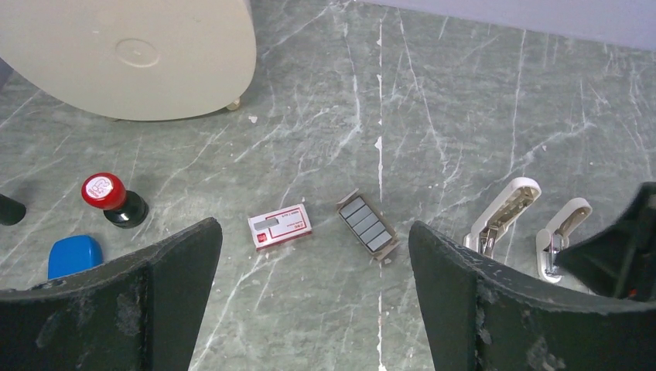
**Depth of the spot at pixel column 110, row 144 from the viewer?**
419mm

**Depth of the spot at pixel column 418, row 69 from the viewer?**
536mm

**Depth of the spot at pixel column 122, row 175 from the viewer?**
406mm

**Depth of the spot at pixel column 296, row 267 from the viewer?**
391mm

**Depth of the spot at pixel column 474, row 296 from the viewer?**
84mm

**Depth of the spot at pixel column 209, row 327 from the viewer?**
354mm

